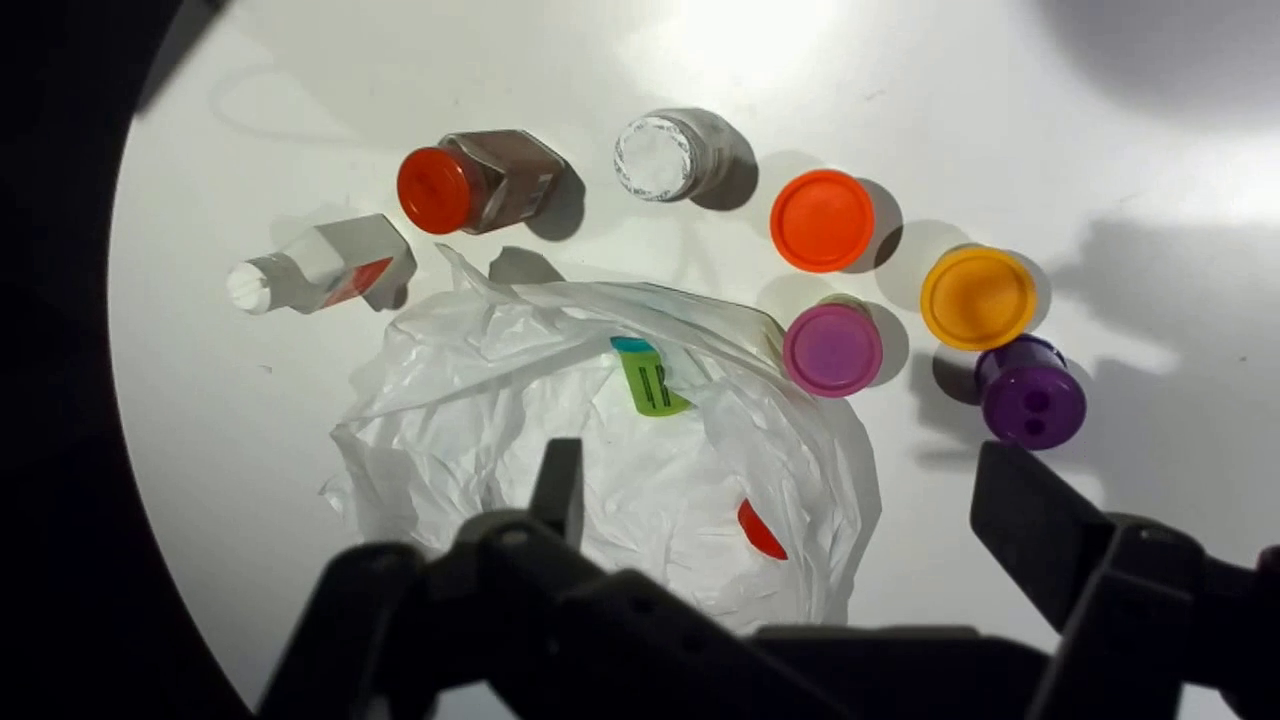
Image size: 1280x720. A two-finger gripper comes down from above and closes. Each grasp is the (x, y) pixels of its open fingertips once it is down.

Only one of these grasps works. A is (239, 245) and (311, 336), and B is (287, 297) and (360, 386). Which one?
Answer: A

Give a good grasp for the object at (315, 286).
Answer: [[254, 234], [323, 317]]

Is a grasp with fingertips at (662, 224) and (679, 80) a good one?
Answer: Yes

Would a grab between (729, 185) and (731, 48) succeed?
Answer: No

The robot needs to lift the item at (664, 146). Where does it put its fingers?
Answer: [[662, 92], [689, 218]]

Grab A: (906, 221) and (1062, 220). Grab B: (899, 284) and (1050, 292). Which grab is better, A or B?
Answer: B

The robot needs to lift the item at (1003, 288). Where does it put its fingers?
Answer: [[902, 308], [1049, 266]]

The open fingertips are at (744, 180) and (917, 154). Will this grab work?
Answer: No

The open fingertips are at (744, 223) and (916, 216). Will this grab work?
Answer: Yes

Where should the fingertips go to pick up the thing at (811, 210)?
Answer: [[772, 173], [883, 254]]

